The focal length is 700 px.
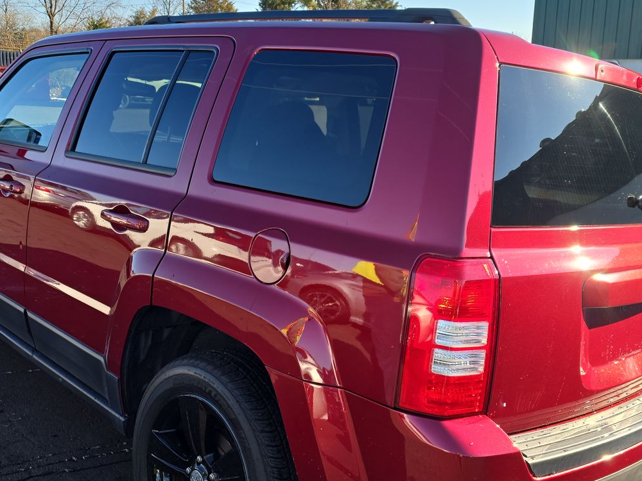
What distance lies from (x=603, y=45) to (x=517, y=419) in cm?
2159

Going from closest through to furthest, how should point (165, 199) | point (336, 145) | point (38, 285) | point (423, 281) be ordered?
1. point (423, 281)
2. point (336, 145)
3. point (165, 199)
4. point (38, 285)

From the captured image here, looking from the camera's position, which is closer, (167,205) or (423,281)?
(423,281)

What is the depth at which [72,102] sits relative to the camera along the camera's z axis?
123 inches

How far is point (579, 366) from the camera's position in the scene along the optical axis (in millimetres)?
2045

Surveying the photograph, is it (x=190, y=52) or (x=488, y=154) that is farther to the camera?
(x=190, y=52)

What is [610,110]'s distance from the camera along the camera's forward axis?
2.29m

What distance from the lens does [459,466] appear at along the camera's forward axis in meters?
1.73

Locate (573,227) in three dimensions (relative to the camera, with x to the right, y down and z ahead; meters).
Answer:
(0.73, -0.04, 2.05)

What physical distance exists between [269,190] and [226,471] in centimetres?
89

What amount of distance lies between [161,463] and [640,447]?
1.55 meters

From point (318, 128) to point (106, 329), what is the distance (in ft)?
3.84

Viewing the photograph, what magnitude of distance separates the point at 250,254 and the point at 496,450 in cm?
87

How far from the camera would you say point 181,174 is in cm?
245

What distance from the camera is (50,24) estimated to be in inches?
894

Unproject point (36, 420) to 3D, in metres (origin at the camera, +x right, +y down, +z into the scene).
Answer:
(-1.40, 0.89, 3.48)

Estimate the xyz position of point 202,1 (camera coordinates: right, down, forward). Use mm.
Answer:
(-8406, -16984, 49378)

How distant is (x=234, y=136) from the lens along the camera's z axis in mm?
2342

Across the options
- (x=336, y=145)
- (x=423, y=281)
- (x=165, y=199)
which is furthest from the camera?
(x=165, y=199)

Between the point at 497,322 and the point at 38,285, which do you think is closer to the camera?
the point at 497,322

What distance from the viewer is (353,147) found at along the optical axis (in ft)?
6.56

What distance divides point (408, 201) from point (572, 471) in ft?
2.88

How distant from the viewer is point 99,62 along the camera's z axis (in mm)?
3047
